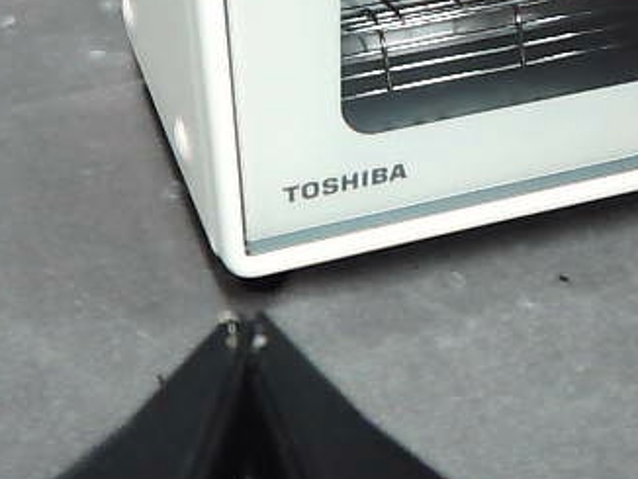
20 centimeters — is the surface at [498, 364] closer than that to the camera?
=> no
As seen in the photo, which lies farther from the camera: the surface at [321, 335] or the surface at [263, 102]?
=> surface at [321, 335]
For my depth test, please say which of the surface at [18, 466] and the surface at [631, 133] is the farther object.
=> surface at [631, 133]
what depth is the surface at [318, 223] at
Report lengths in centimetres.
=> 28.5
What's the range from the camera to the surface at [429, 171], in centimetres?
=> 28.7
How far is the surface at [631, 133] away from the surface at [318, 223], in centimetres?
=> 11.1
